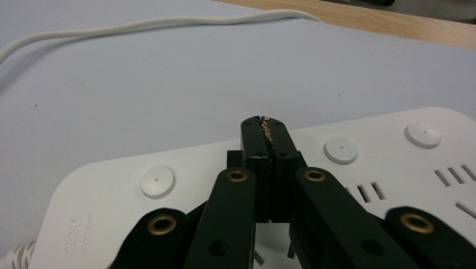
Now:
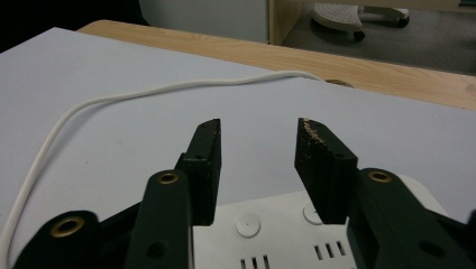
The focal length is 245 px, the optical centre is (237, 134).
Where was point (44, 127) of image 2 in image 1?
out of view
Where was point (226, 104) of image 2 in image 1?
[214, 45]
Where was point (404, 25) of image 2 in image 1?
[391, 2]
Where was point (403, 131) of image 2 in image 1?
[422, 74]
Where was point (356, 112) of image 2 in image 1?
[367, 55]
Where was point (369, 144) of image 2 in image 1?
[385, 86]
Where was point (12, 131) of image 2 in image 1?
out of view
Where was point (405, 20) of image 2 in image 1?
out of view
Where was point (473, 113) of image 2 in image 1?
out of view
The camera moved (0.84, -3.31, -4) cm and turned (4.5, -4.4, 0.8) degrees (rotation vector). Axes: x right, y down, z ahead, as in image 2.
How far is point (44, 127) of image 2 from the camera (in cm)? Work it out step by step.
Same point in image 1: out of view, so can't triangulate
Depth by eye ≈ 28.7 cm
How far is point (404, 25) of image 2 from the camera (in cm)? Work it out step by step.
Same point in image 1: (391, 2)
Lens distortion: small
Without the rotation = (391, 2) rotated by (-4.5, 4.4, -0.8) degrees = (410, 18)
Parallax in y = 18 - 25 = -7 px, too small to triangulate
Depth by eye ≈ 162.8 cm
